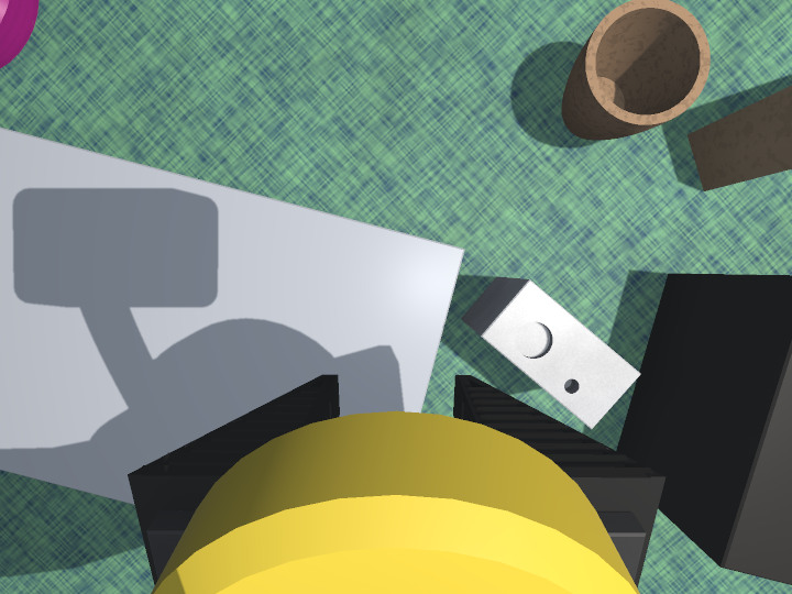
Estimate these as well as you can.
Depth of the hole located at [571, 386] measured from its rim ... 9mm
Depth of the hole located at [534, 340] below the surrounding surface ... 4mm
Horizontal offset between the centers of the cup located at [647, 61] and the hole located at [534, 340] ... 126mm
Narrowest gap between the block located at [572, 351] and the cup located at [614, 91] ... 78mm
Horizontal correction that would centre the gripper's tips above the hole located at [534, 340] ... 59mm
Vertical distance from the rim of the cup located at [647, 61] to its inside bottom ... 49mm
